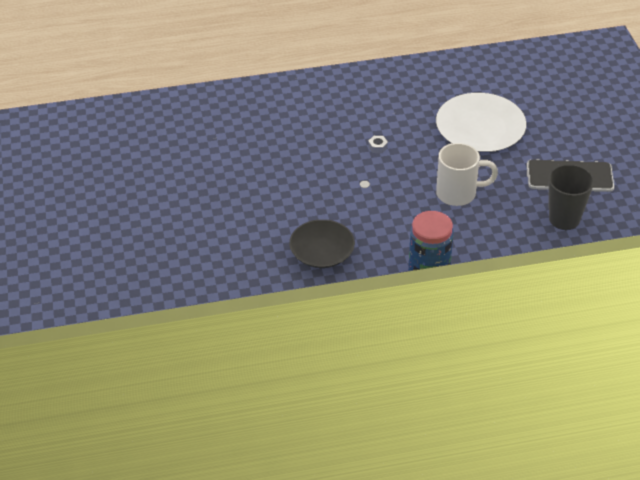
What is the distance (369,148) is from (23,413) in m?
1.12

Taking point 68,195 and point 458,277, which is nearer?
point 458,277

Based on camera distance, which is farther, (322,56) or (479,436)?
(322,56)

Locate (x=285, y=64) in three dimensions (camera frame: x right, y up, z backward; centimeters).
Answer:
(-11.1, 56.5, -416.7)

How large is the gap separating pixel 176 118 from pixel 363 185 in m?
0.42

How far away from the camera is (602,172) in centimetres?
245.6

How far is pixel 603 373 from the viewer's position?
1.76 meters

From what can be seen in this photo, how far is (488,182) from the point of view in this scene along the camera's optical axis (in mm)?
2409

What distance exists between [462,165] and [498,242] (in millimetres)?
178

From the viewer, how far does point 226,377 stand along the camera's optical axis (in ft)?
5.26

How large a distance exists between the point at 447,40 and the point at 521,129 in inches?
69.64

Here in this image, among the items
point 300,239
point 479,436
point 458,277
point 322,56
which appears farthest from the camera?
point 322,56

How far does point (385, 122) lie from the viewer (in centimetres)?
257.6

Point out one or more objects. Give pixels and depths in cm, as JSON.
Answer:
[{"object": "plate", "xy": [481, 121], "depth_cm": 256.9}, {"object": "jar", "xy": [430, 241], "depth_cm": 217.3}]

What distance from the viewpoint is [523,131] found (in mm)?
2525

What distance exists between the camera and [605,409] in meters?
1.82

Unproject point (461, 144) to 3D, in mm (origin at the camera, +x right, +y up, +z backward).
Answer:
(262, 177, -2394)

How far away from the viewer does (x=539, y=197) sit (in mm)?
2422
